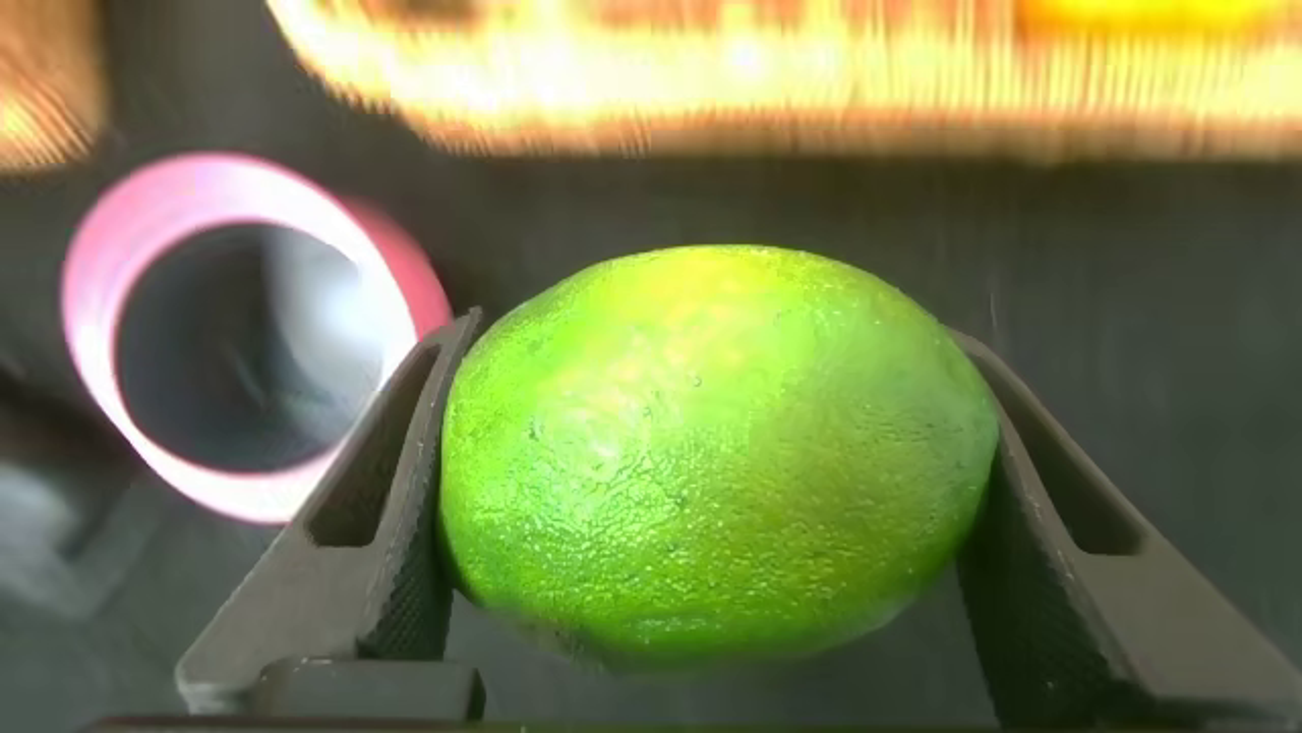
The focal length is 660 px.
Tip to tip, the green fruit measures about 75 millimeters.
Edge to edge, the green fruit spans 52 millimeters.
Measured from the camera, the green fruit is 77 millimeters away.
